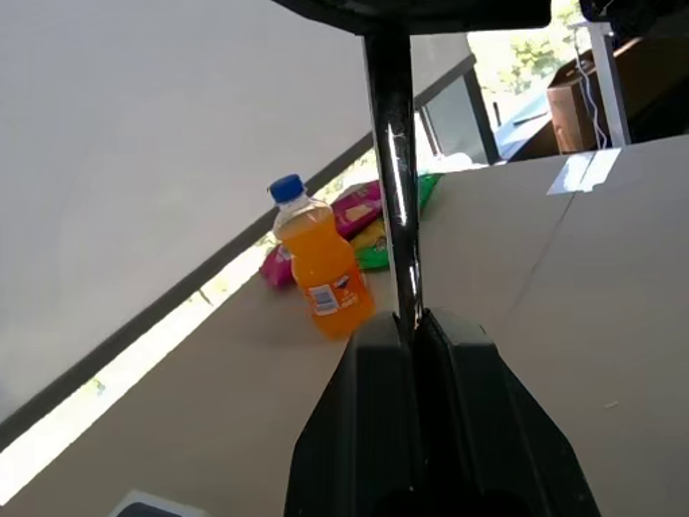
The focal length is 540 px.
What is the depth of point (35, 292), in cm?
69.9
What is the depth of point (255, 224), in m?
0.960
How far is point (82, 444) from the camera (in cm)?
58.0
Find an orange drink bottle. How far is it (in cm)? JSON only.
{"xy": [324, 266], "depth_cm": 50.8}
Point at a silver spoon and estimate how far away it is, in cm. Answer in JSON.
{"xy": [395, 219], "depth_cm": 9.7}
